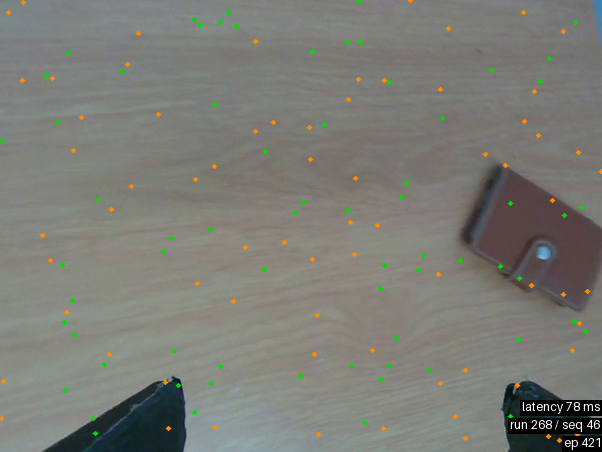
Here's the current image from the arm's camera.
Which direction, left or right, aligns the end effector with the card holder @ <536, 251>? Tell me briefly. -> Right.
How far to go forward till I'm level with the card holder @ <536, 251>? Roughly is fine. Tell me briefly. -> 21cm in the pointing direction.
